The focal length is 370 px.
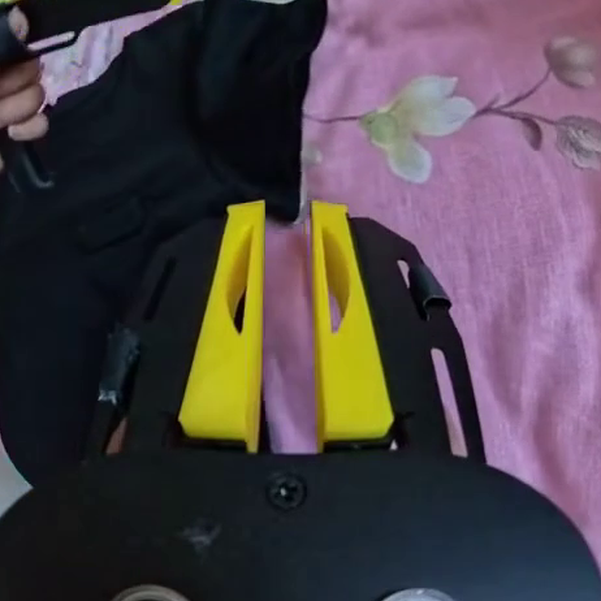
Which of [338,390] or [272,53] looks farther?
[272,53]

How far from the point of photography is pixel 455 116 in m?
0.15

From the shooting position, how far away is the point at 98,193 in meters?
0.31

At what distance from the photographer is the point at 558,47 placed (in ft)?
0.41

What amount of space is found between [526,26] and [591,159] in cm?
8.0

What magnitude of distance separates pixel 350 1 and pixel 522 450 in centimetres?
27.4

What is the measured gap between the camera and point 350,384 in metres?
0.07

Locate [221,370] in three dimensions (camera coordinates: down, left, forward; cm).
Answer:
(1.4, 1.6, 7.4)

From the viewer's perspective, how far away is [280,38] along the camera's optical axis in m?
0.20

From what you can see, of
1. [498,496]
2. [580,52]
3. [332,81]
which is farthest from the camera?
[332,81]

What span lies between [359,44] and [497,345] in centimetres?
18.1

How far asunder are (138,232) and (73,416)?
0.640 feet

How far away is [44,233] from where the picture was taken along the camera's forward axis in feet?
1.14

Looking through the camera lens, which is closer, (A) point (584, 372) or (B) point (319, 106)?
(A) point (584, 372)

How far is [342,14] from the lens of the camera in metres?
0.19

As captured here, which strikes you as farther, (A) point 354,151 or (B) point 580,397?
(A) point 354,151

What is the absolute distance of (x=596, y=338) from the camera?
12.9 cm

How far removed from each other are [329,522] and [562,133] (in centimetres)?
17.3

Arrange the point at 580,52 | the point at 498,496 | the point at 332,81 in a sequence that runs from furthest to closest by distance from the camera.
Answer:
the point at 332,81 > the point at 580,52 > the point at 498,496

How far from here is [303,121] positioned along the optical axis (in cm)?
19.9

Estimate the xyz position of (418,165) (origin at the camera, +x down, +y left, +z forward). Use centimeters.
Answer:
(-6.2, -5.8, 16.3)

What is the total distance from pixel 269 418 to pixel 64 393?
0.793ft

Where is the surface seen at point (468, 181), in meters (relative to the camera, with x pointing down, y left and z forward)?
(-0.051, -0.078, 0.152)
